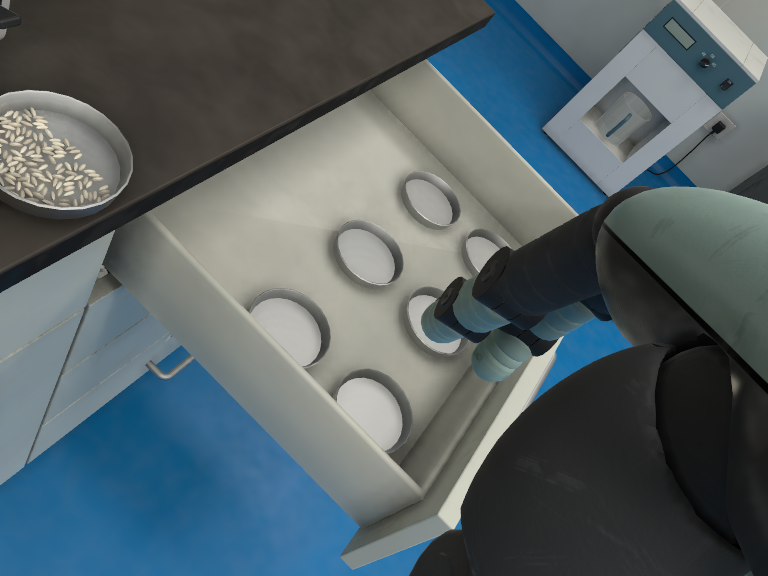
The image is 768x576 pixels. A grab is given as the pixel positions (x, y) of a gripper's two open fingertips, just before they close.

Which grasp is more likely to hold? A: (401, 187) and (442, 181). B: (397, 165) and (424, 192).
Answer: B

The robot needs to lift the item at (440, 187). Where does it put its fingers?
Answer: [[438, 202], [468, 224]]

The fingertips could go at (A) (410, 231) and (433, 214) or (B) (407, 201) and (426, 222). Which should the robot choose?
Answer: A

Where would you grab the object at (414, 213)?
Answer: [[396, 187], [437, 237]]

